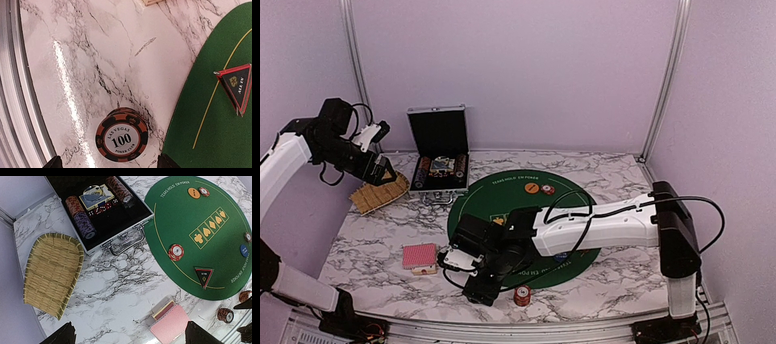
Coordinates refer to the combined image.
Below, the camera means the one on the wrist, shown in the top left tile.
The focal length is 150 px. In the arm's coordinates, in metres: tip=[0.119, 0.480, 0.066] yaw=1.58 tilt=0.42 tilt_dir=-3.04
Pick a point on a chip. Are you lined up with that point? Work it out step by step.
Chip: pixel (121, 134)
Where the gripper would land: (111, 155)
Gap right in the picture ≈ 0.008 m
Gap up in the picture ≈ 0.017 m
Picture right, in the arm's axes = (cos(yaw), sin(yaw)) = (cos(1.58), sin(1.58)) = (-0.009, 1.000)
Picture up, in the arm's axes = (-sin(yaw), cos(yaw)) = (-1.000, -0.009)
Move = gap right × picture right + gap up × picture up = 0.008 × (-0.009, 1.000) + 0.017 × (-1.000, -0.009) = (-0.017, 0.008) m
Target = tip + move = (0.119, 0.480) + (-0.017, 0.008) = (0.102, 0.488) m
Length of the move = √((-0.017)² + 0.008²) = 0.019 m
Lined up (within 0.02 m)? 0.019 < 0.02, so yes
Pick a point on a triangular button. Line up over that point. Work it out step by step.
Triangular button: pixel (236, 86)
Where the gripper would land: (111, 155)
Gap right in the picture ≈ 0.143 m
Gap up in the picture ≈ 0.051 m
Picture right, in the arm's axes = (cos(yaw), sin(yaw)) = (cos(1.58), sin(1.58)) = (-0.009, 1.000)
Picture up, in the arm's axes = (-sin(yaw), cos(yaw)) = (-1.000, -0.009)
Move = gap right × picture right + gap up × picture up = 0.143 × (-0.009, 1.000) + 0.051 × (-1.000, -0.009) = (-0.052, 0.143) m
Target = tip + move = (0.119, 0.480) + (-0.052, 0.143) = (0.067, 0.623) m
Length of the move = √((-0.052)² + 0.143²) = 0.152 m
Lined up before moving (within 0.02 m)? 0.152 ≥ 0.02, so no
